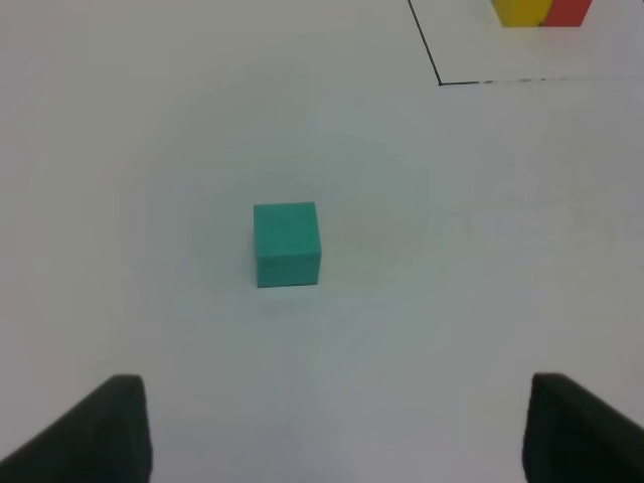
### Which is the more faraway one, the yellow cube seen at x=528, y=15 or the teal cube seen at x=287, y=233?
yellow cube

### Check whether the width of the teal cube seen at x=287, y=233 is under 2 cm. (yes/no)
No

